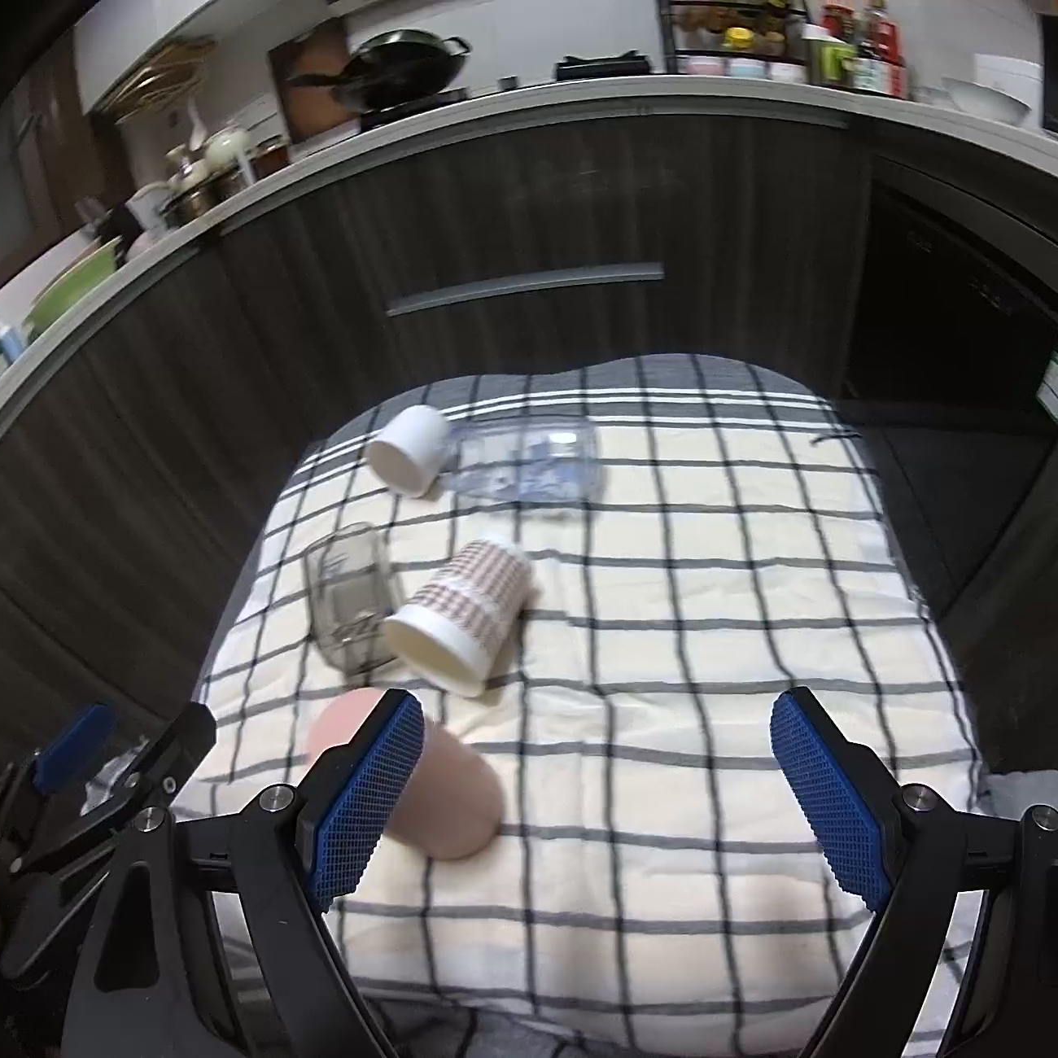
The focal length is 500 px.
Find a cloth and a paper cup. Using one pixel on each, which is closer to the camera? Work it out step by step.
Cloth: pixel (654, 898), depth ≈ 22.3 cm
Paper cup: pixel (451, 630), depth ≈ 27.3 cm
Compare the depths: 22.3 < 27.3
Closer to the camera: cloth
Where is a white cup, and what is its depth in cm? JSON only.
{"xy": [406, 453], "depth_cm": 38.9}
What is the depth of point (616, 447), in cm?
44.2
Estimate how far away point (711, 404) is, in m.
0.469
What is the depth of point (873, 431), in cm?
87.6
